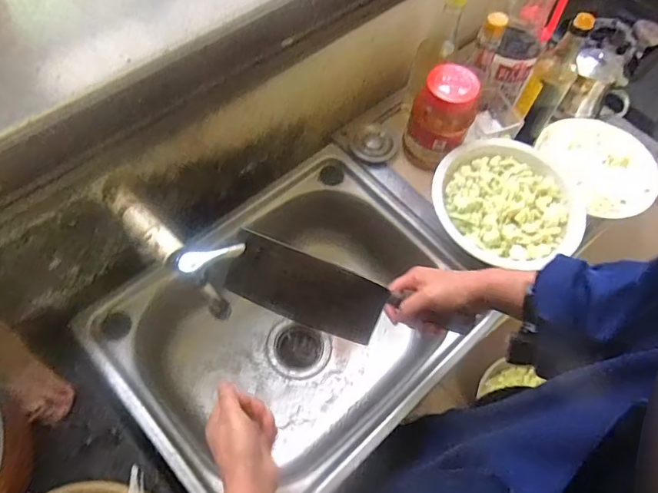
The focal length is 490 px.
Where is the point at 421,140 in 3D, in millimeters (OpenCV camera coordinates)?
(149, -170, 789)

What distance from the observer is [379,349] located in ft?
2.845

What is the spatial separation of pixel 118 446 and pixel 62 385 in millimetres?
103

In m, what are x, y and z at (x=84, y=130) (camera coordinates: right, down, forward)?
(-0.256, -0.121, 0.511)

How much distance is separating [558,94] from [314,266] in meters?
0.534

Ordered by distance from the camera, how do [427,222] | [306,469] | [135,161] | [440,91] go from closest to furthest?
[135,161] → [306,469] → [440,91] → [427,222]

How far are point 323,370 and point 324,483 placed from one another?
0.268 m

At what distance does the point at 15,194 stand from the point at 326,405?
0.549 metres

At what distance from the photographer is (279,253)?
0.564 meters

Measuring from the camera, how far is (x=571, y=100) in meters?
0.897

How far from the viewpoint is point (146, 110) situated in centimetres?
55.4

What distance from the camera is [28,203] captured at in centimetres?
52.3

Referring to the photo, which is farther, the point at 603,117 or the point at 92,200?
the point at 603,117

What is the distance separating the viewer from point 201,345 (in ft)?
2.714

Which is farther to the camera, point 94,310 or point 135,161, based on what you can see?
point 94,310

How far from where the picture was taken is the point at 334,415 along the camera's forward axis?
0.813 metres

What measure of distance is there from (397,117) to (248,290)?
47.0 cm

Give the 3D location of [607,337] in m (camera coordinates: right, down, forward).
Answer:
(0.261, 0.085, 0.458)

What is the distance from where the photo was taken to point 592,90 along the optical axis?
2.846ft

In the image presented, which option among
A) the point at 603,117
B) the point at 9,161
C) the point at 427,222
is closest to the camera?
the point at 9,161

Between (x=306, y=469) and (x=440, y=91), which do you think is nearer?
(x=306, y=469)

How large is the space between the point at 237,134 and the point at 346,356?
41.8cm

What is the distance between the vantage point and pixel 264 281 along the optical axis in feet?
1.955
